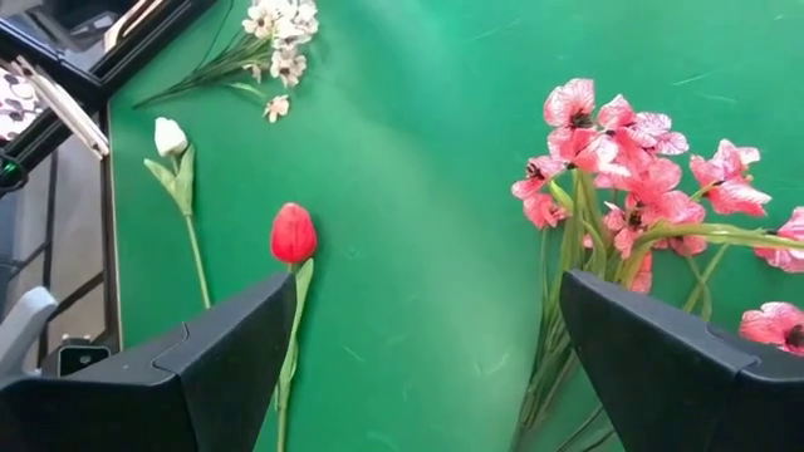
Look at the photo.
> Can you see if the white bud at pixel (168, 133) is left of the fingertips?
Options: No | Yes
Yes
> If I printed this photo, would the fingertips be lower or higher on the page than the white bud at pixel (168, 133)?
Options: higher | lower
lower
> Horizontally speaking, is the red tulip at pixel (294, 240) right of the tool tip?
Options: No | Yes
No
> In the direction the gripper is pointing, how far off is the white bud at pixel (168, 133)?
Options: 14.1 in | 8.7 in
14.1 in
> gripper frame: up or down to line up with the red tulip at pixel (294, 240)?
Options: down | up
down
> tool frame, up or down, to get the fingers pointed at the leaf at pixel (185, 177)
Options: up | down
down
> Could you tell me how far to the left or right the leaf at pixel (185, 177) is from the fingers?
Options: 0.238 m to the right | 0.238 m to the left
0.238 m to the left
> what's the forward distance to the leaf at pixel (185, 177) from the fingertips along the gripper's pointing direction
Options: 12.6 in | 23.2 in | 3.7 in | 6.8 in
12.6 in
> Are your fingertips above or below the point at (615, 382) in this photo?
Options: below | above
above
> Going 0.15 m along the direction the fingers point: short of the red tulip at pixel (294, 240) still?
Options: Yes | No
Yes
